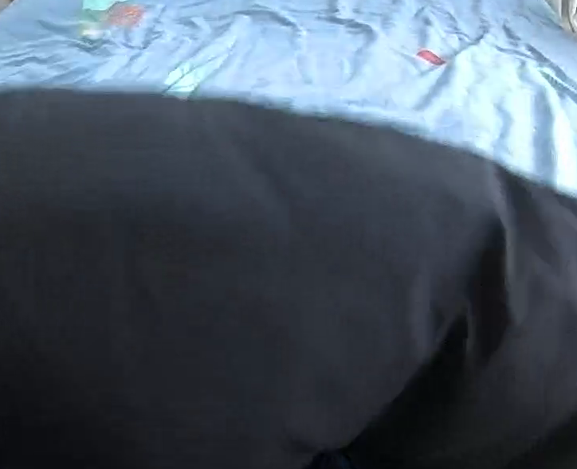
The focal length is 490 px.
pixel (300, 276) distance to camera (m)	0.086
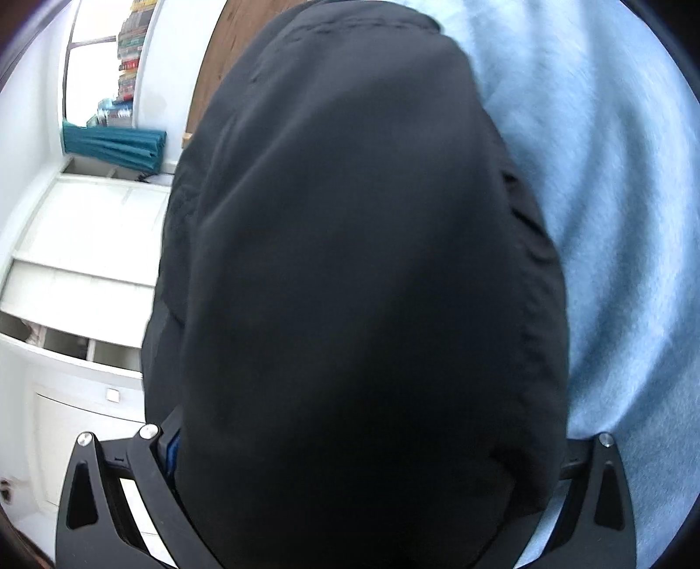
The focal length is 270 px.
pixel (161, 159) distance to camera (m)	1.406
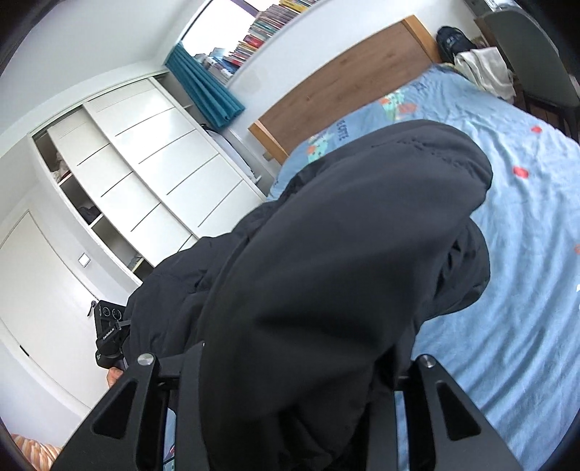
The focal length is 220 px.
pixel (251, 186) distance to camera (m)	1.830
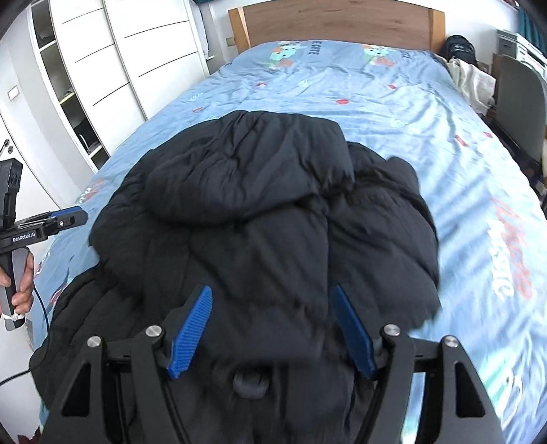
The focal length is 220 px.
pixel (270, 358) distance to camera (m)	0.148
